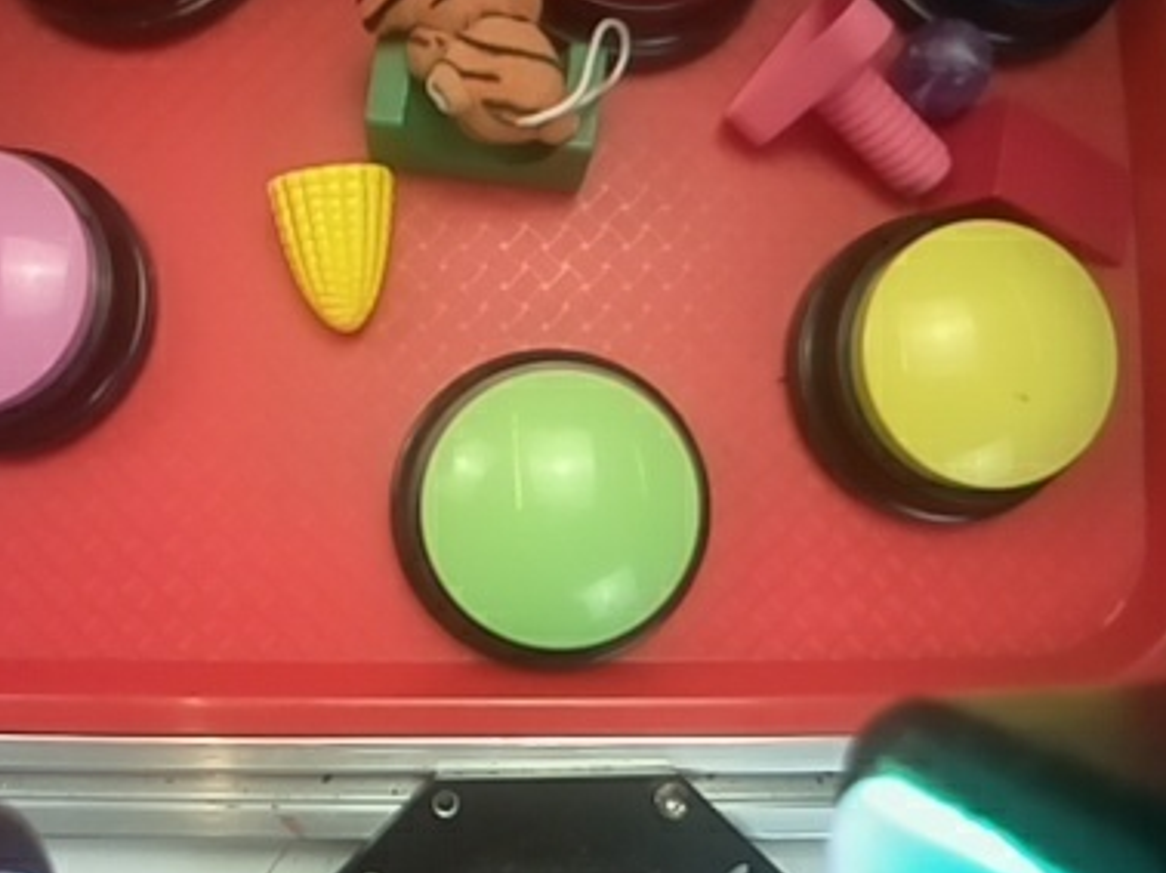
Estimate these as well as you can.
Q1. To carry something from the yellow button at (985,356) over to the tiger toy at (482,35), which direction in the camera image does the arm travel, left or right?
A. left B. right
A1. A

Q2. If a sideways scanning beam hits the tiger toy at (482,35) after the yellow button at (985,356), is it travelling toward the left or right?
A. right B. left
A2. B

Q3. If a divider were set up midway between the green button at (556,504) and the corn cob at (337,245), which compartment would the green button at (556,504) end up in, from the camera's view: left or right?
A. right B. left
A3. A

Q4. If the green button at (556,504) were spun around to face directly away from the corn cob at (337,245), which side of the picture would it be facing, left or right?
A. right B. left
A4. A

